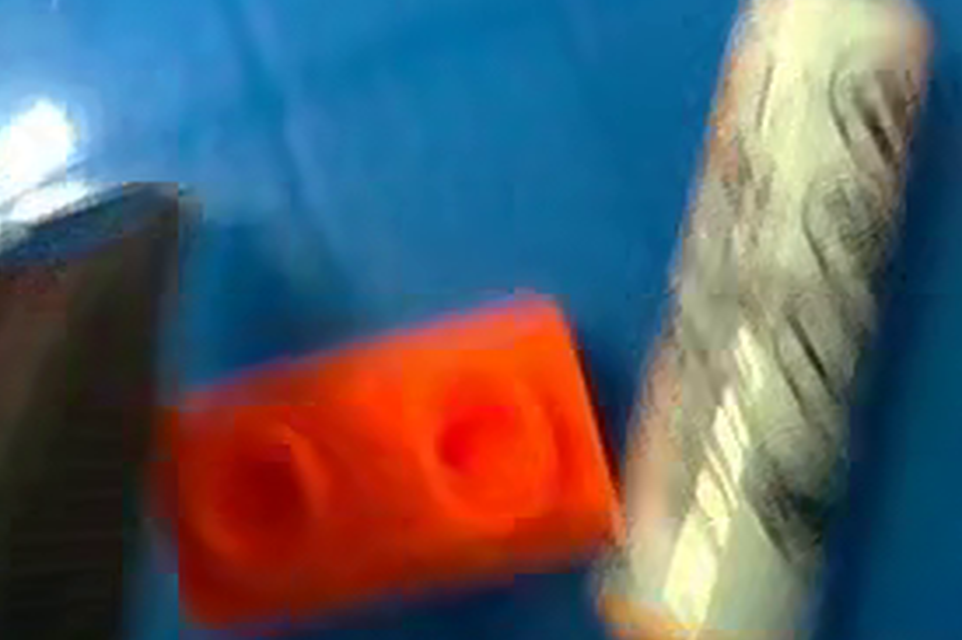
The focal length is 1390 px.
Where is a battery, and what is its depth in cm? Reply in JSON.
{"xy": [774, 330], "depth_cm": 9.5}
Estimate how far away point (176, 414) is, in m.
0.10
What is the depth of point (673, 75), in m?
0.11
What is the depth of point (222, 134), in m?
0.11
